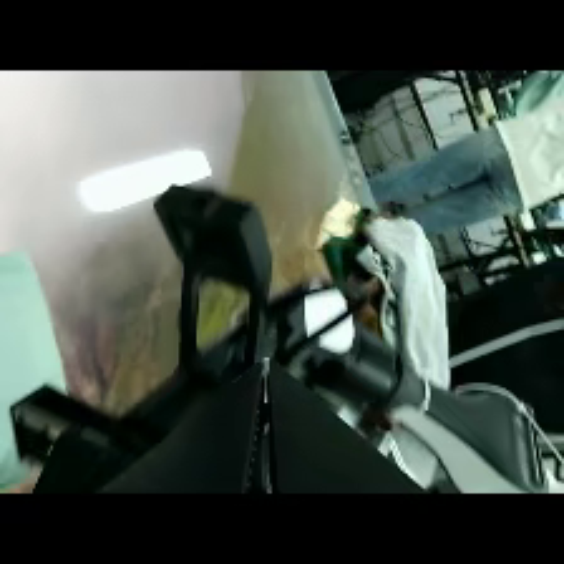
deeper of the spot at x=23, y=283 and the spot at x=54, y=154 = the spot at x=54, y=154
range to the spot at x=509, y=212 = 235.6 cm
distance from the spot at x=509, y=212 to the spot at x=23, y=283 = 222.7 cm
camera depth of the spot at x=227, y=89 = 88.0 cm
distant one of the spot at x=13, y=172, the spot at x=429, y=464 = the spot at x=429, y=464
the spot at x=245, y=185 z distance from camera = 86.0 cm
distance from the spot at x=227, y=89 to the spot at x=13, y=172 = 42.7 cm
